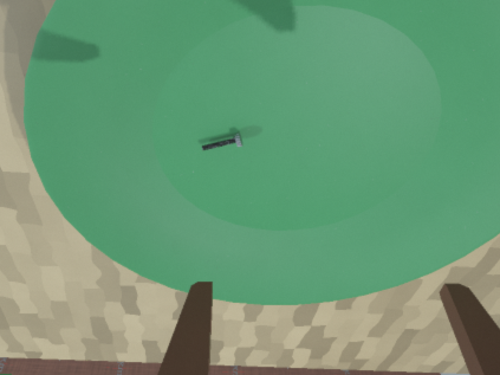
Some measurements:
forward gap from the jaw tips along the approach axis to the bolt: 9.2 cm
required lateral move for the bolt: left
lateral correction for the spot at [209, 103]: left: 3.9 cm
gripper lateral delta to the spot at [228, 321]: left: 2.9 cm
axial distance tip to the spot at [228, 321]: 10.0 cm
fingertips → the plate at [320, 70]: 9.9 cm
